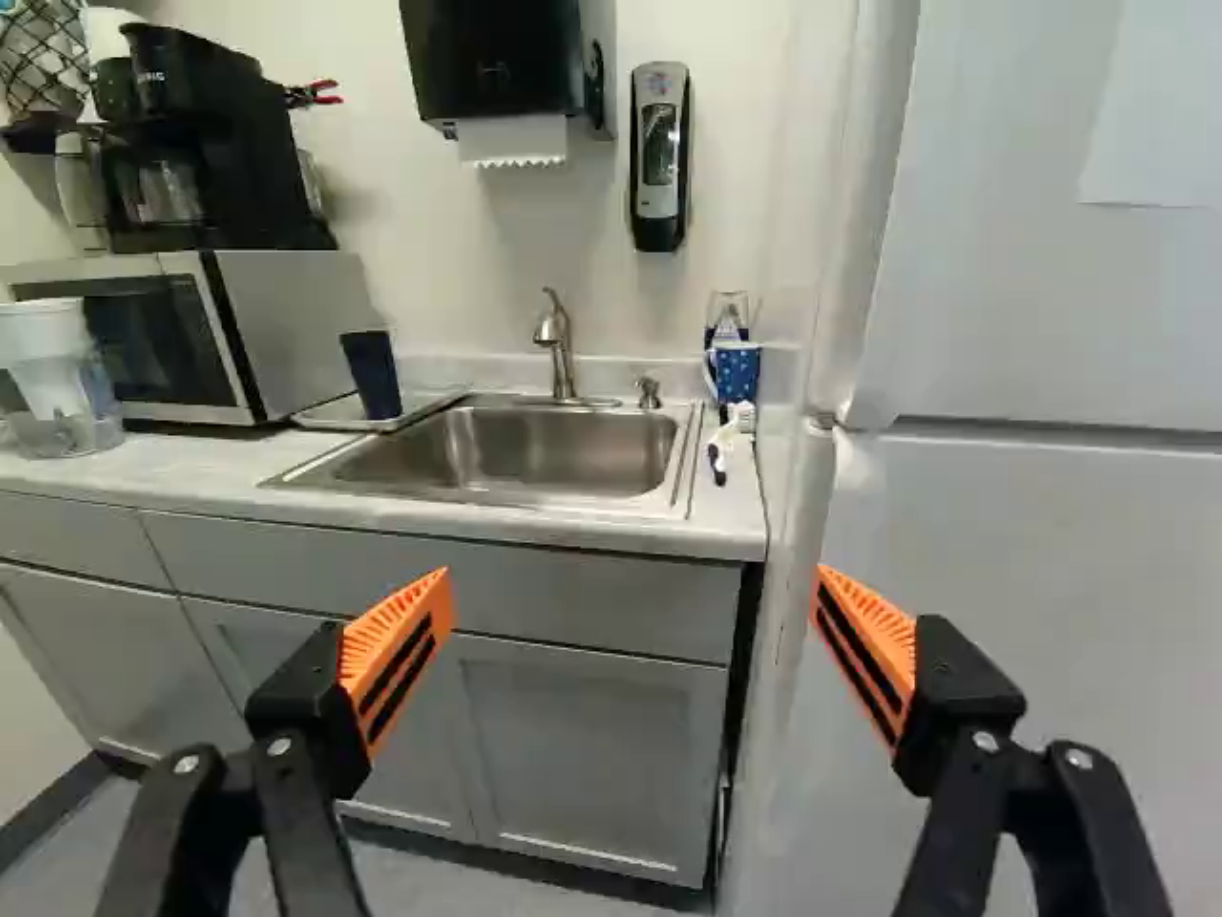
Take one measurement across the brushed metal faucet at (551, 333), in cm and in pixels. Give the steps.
Actual size ≈ 23.7 cm
Endpoints: (548, 287), (557, 397)
Size in pixels = √((557 − 548)² + (397 − 287)²) = 110 px
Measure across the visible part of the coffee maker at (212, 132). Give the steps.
Actual size ≈ 32.5 cm
Endpoints: (211, 43), (215, 249)
Size in pixels = √((215 − 211)² + (249 − 43)²) = 206 px
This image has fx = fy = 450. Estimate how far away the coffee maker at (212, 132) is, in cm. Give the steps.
Depth = focal length × actual size / size in pixels = 450 × 32.5 / 206 = 71.0 cm
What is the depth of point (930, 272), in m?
0.251
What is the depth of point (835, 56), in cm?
30.7
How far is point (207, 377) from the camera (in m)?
0.787
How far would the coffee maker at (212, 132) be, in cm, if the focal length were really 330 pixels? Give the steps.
Depth = focal length × actual size / size in pixels = 330 × 32.5 / 206 = 52.1 cm
